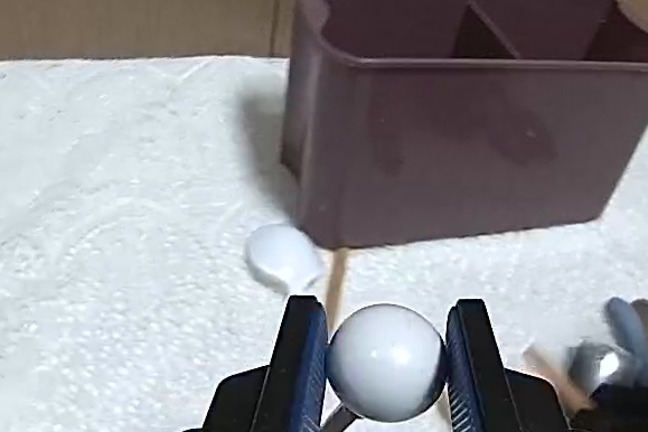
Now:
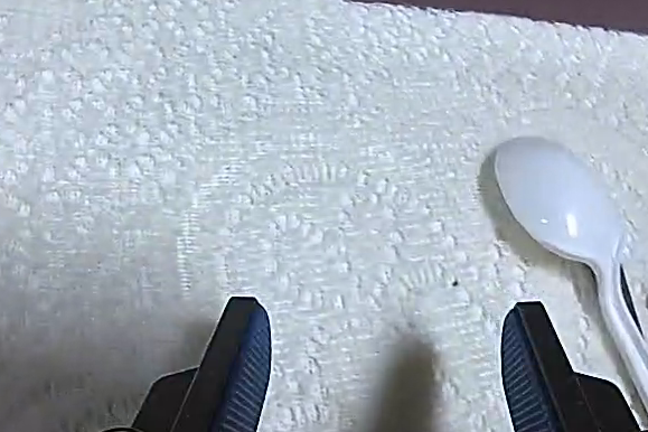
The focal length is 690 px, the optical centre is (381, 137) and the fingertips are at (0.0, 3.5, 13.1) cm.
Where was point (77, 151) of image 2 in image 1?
[184, 368]
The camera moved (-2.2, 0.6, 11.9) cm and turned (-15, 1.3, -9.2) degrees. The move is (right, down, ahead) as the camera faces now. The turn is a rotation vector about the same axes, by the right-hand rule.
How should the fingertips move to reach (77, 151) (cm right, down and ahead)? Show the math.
In image 1: (184, 368)
Lens distortion: noticeable, but triangulation still works here
With the camera's turn undone = (184, 368) rotated by (15, -1.3, 9.2) degrees = (157, 147)
Disparity in x = 157 - 77 = 80 px
Pixels from centre = 157 - 381 = -224 px
Depth = (focal length * move right - pixels from centre * move ahead) / disparity = (690 * (-2.2) - (-224) * 11.9) / 80 = (-1518 - (-2665.6)) / 80 = 1147.6 / 80 = 14.3 cm
Right of the camera ≈ -6.8 cm
Down from the camera ≈ 0.3 cm
Offset = (right, down, depth) - fingertips = (-6.8, 0.3, 14.3) - (0.0, 3.5, 13.1) = (-6.8, -3.2, 1.2) cm
Between the fingers? no
